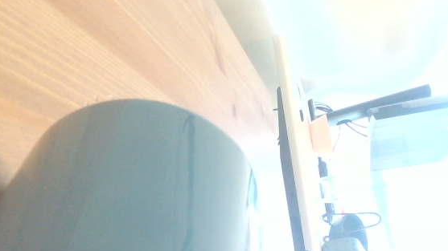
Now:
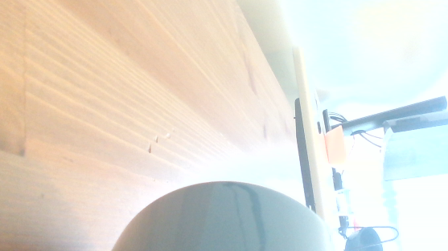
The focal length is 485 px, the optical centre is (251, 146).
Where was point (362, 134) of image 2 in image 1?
[348, 124]
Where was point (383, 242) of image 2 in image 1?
[366, 228]
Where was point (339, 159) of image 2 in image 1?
[325, 147]
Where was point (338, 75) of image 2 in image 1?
[322, 65]
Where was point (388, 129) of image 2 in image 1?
[371, 116]
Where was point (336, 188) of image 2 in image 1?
[321, 175]
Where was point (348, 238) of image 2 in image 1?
[332, 225]
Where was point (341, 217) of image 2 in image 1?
[327, 205]
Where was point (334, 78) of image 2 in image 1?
[318, 68]
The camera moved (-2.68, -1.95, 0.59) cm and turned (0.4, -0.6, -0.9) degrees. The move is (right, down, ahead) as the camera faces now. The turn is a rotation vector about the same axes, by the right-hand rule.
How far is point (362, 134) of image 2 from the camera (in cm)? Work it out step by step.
Match in image 1: (348, 124)
Lens distortion: small
Corrected for the turn = (348, 124) rotated by (-0.4, 0.6, 0.9) degrees = (354, 129)
Disparity in x = 354 - 362 = -8 px, too small to triangulate
Depth by eye ≈ 166.9 cm
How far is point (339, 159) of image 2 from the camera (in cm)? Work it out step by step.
Match in image 1: (325, 147)
Lens distortion: small
Corrected for the turn = (325, 147) rotated by (-0.4, 0.6, 0.9) degrees = (330, 152)
Disparity in x = 330 - 339 = -9 px, too small to triangulate
Depth by eye ≈ 139.2 cm
